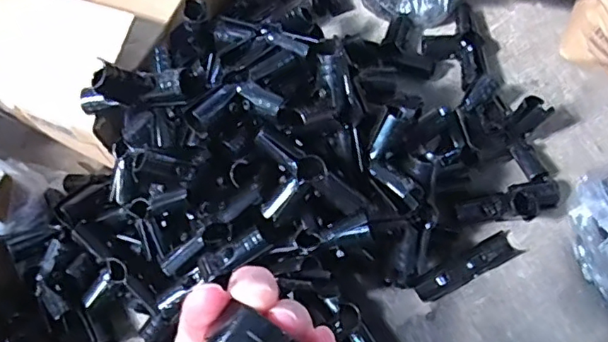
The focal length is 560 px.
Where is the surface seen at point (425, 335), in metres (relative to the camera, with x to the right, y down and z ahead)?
(0.138, 0.187, 0.633)

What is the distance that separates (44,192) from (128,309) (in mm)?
179

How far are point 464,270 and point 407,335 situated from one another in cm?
10.2

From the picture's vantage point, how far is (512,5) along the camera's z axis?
2.740 feet

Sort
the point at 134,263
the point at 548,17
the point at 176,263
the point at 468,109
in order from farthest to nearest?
the point at 548,17 > the point at 468,109 > the point at 134,263 > the point at 176,263

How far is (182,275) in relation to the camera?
22.60 inches

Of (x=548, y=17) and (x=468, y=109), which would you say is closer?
(x=468, y=109)

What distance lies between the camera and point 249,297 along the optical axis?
0.174 metres

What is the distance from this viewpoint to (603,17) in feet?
2.279

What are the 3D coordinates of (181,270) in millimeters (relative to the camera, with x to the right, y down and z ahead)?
(-127, 104, 578)

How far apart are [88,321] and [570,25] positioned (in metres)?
0.724

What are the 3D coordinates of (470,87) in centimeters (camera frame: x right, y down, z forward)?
(22.1, -11.1, 73.9)

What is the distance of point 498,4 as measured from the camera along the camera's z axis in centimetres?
84.1

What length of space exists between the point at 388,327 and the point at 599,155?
355 mm

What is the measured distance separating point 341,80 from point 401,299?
0.263 m

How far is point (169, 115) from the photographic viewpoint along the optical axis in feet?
1.940

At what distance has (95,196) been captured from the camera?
653mm

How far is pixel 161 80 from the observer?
564 mm

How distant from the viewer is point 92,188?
66.5 cm

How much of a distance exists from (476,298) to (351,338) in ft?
0.516

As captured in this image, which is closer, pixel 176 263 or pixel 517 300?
pixel 176 263

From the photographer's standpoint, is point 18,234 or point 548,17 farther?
point 548,17

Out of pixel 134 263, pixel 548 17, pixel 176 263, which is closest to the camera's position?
pixel 176 263
